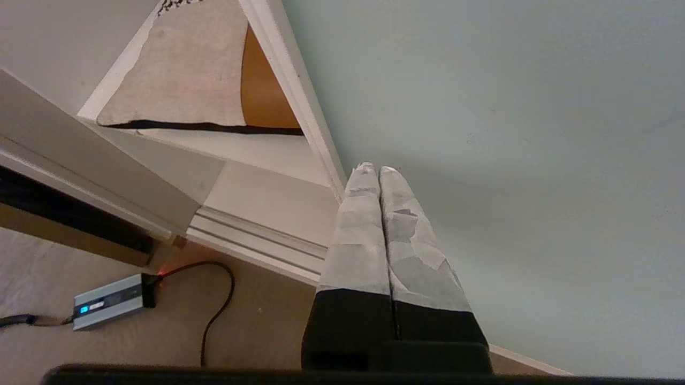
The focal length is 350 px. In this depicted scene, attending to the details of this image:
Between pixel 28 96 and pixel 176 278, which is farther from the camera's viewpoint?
pixel 176 278

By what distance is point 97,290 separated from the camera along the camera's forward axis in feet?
3.177

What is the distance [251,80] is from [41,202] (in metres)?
0.674

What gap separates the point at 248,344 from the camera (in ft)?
2.968

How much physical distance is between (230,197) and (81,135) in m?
0.421

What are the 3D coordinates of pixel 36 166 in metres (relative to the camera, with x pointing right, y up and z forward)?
(-0.561, 0.048, 0.608)

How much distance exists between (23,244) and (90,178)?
718 mm

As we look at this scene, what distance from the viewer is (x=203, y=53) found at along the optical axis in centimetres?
45.5

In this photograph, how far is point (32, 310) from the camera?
1.004 meters

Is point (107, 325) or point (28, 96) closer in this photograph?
point (28, 96)

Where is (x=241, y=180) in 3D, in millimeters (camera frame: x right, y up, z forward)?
(-316, 39, 1029)

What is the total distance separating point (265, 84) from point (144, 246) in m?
0.842

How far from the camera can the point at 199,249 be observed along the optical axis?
1037 millimetres

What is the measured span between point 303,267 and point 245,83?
57.6cm

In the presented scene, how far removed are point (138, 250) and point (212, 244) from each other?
23.4 cm

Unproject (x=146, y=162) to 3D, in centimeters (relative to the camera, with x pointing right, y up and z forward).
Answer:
(-46.0, 7.2, 78.3)

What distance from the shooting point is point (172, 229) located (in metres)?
0.957

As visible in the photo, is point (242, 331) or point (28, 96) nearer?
point (28, 96)

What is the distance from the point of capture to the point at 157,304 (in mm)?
980

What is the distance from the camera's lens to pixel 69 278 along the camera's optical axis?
1.044 metres

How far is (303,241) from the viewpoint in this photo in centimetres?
93.6
